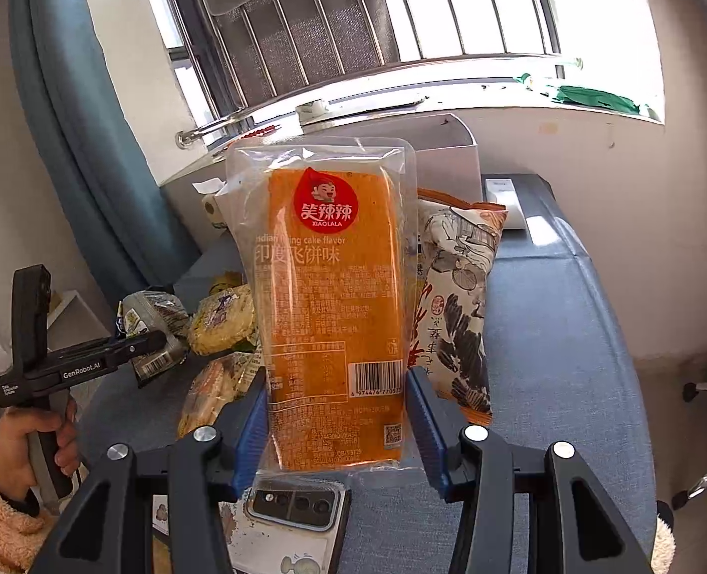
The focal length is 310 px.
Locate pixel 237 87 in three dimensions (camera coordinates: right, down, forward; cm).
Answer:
(-40.4, -71.9, 88.1)

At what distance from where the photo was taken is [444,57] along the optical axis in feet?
2.19

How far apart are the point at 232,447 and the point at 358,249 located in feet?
0.26

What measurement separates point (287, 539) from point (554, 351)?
22.5cm

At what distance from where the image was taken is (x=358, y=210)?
116mm

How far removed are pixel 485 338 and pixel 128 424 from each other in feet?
1.15

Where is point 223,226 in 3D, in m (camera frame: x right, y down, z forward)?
(-0.252, -0.120, 0.555)

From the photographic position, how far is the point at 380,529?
13.8cm

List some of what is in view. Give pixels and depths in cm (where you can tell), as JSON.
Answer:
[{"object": "patterned chip bag", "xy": [454, 299], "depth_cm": 18.6}, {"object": "white remote", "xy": [502, 200]}, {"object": "orange flatbread-flavour snack pack", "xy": [328, 299], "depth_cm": 11.1}, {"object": "phone", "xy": [287, 530], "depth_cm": 13.7}]

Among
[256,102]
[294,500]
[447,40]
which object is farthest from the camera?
[256,102]

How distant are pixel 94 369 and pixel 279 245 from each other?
0.19 m

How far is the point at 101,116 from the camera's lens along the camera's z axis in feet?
1.47

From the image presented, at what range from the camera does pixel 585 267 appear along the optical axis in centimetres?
25.0

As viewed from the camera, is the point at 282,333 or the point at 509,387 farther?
the point at 509,387

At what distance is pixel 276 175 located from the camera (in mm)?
113

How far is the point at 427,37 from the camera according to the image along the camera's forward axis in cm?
65.0

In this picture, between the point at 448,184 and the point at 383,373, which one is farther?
the point at 448,184

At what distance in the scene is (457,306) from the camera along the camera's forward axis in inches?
7.24
